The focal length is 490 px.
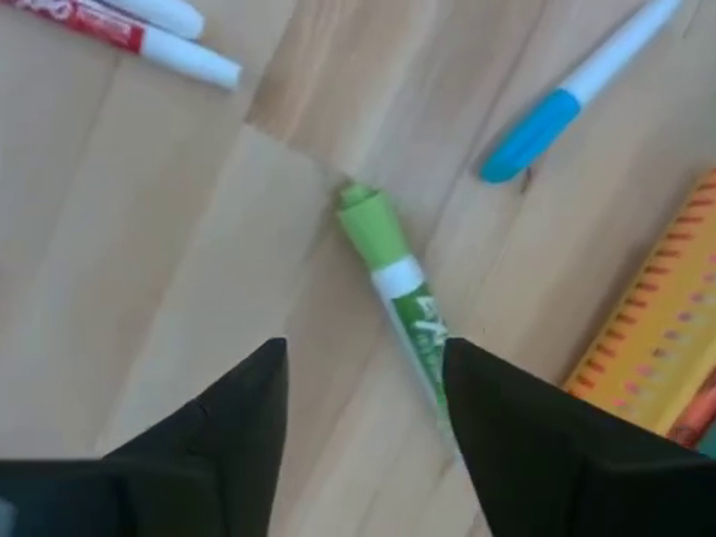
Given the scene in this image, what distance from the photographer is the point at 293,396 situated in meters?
0.18

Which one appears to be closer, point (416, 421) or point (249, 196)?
point (249, 196)

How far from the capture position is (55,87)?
14.9cm

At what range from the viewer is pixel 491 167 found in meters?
0.17

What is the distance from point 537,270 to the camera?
193mm

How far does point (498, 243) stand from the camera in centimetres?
18.8

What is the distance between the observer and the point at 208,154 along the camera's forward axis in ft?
0.53

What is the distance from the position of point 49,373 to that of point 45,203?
0.06m

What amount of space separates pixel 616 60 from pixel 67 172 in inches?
7.57

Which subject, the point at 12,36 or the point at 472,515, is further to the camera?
the point at 472,515

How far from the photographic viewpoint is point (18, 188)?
15.1 centimetres

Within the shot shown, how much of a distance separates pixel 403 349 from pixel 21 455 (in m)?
0.15

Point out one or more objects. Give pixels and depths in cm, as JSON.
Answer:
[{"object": "blue-capped marker", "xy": [573, 90], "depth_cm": 17.2}, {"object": "yellow bin", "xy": [704, 299], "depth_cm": 15.9}]

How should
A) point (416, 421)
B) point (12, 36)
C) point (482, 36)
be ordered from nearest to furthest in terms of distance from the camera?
point (12, 36) < point (482, 36) < point (416, 421)

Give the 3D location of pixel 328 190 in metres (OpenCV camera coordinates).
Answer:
(-0.011, -0.028, 0.172)

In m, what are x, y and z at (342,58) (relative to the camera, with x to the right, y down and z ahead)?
(-0.006, -0.071, 0.165)

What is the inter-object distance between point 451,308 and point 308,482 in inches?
3.50

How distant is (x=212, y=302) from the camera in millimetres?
170
